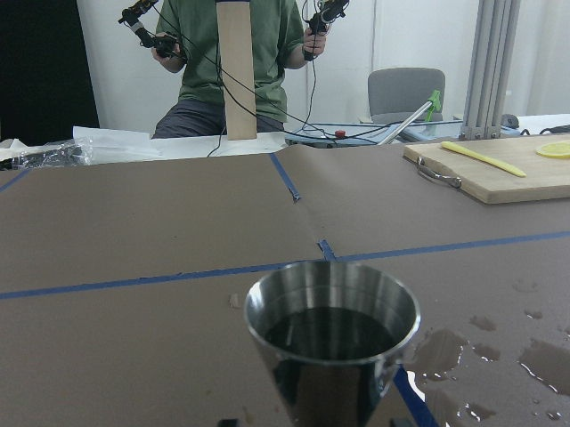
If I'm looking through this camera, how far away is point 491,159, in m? About 0.581 m
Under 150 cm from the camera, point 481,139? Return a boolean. True
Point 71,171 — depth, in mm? About 663 mm
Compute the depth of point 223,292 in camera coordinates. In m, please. About 0.332 m
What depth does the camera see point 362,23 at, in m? About 2.497 m
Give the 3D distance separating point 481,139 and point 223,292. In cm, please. About 62.9 cm
